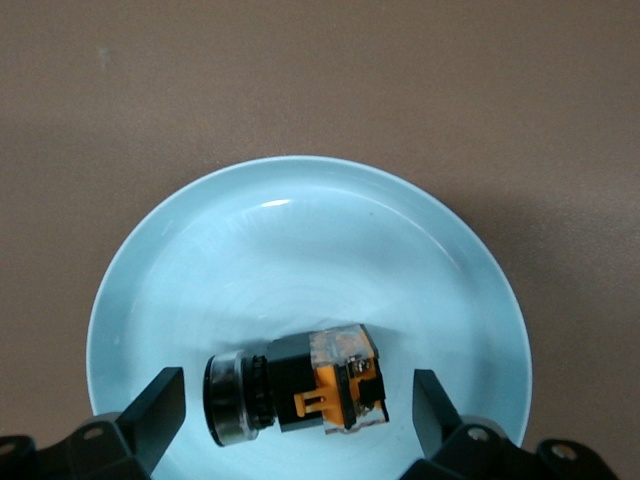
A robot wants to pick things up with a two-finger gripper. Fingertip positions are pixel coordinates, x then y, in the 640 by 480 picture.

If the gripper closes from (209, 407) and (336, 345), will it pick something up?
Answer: No

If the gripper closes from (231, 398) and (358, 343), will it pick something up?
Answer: No

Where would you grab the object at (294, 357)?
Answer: [[286, 294], [314, 445]]

